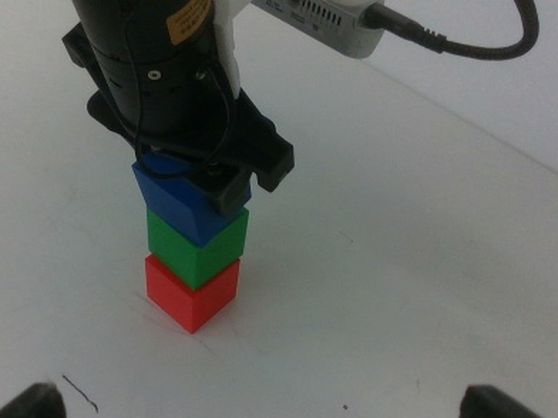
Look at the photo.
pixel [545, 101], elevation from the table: 46 millimeters
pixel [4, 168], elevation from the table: 0 millimeters
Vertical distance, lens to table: 445 millimeters
